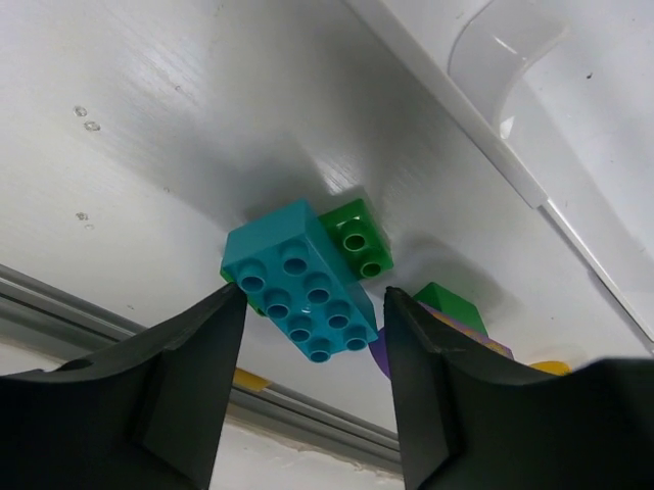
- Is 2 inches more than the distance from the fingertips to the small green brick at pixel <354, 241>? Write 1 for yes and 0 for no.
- 1
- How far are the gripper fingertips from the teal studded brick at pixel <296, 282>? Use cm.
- 1.6 centimeters
